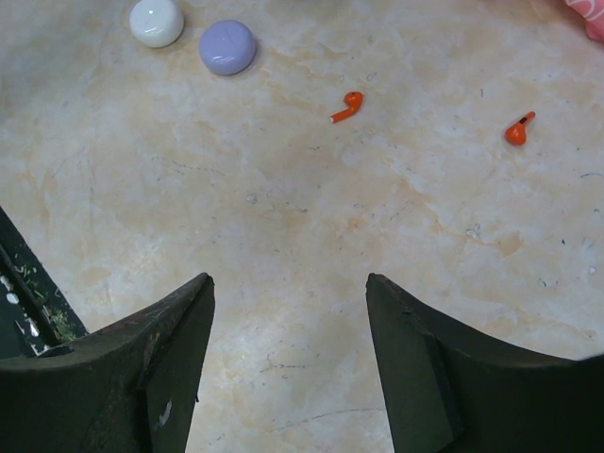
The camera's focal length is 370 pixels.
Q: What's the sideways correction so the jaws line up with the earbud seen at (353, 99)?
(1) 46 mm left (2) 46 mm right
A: (2) 46 mm right
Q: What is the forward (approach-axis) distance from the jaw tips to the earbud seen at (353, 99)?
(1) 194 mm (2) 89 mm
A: (1) 194 mm
